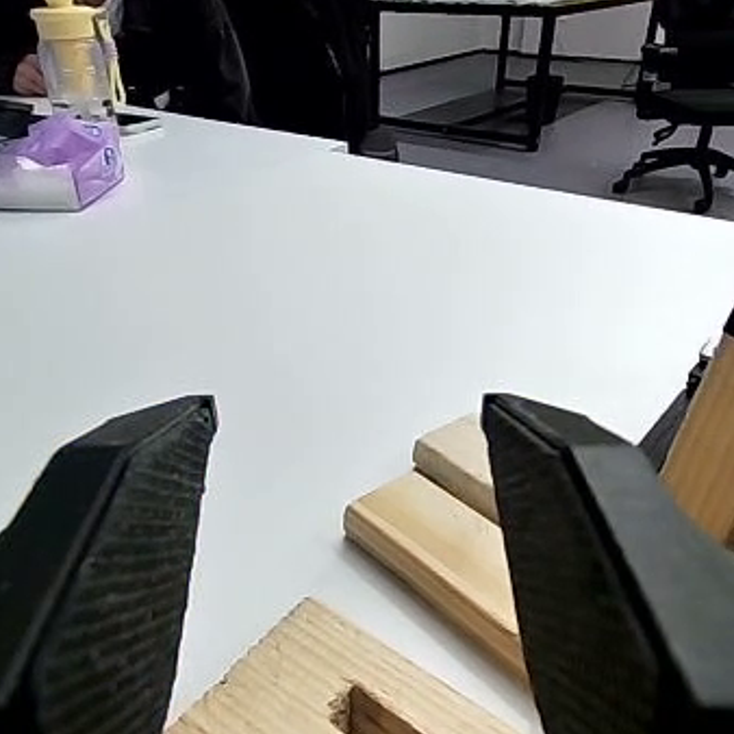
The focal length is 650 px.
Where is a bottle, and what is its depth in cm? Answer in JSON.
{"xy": [74, 59], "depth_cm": 77.9}
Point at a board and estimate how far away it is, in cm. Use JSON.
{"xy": [446, 552], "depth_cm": 23.9}
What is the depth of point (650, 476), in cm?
7.1
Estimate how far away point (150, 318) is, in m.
0.44
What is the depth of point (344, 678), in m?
0.20
